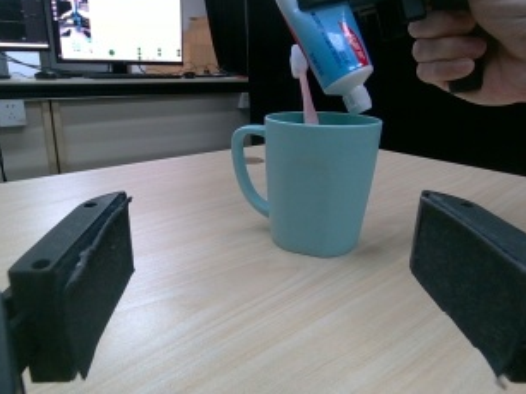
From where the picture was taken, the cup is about 9.9 inches away.
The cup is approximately 4.2 inches in width.
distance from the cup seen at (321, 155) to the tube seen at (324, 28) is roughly 3.6 inches
